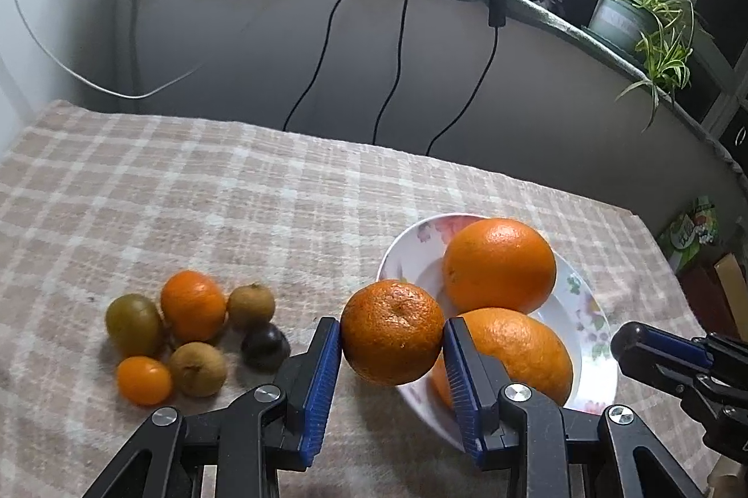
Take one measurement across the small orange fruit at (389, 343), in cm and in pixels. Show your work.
True span: about 3.7 cm
Edges: (385, 384), (396, 280)
Span in the image = sqrt((396 - 385)^2 + (384 - 280)^2) = 105 px
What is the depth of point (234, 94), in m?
0.41
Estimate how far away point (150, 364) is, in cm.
12.7
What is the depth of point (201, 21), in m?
0.33
